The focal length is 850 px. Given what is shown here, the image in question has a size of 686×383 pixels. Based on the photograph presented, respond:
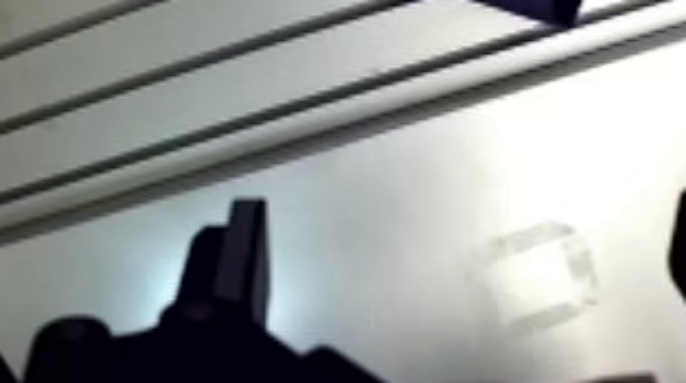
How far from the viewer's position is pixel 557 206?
23.42 inches

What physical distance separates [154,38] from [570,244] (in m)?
0.332

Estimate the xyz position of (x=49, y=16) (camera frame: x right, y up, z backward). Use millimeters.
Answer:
(-189, 111, -511)

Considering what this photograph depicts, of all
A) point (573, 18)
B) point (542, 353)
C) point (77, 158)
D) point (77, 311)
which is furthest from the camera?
point (542, 353)

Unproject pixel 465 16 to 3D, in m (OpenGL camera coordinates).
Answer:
(0.080, 0.113, -0.533)

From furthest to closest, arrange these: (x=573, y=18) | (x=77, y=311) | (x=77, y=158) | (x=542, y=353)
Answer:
1. (x=542, y=353)
2. (x=77, y=311)
3. (x=77, y=158)
4. (x=573, y=18)

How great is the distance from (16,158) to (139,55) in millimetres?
120

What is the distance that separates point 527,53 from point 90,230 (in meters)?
0.325

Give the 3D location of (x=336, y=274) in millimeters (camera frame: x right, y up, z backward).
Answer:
(-5, -60, -608)

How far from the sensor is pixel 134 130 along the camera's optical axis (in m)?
0.554

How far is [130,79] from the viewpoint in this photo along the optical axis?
1.789ft

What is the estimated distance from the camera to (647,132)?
571 mm

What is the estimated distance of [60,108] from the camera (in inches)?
21.66

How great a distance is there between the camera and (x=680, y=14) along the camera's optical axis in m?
0.541

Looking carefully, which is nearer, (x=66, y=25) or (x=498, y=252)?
(x=66, y=25)

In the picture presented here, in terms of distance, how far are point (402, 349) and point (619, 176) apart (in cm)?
21.0

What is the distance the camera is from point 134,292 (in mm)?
605

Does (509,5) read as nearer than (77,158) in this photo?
Yes

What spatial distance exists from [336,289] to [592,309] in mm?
205

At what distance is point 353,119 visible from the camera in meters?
0.563

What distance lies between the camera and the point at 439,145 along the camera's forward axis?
565 mm

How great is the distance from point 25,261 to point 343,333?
9.66 inches

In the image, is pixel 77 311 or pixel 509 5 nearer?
pixel 509 5
